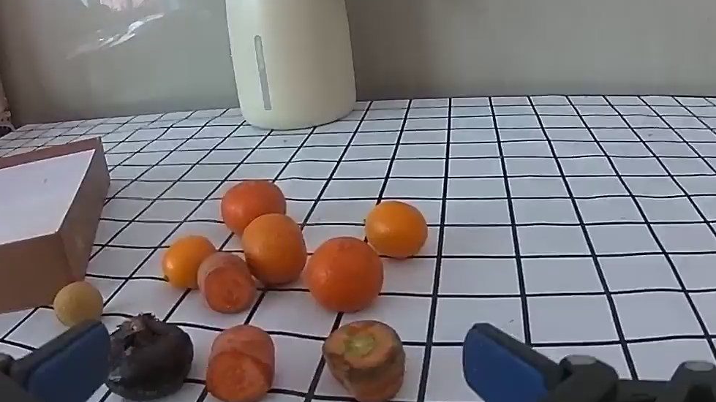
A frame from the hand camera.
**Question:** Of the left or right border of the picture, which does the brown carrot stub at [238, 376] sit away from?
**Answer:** Right

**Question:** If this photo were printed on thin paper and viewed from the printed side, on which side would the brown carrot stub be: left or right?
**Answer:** Left

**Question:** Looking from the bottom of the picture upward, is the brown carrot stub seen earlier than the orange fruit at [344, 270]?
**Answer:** Yes

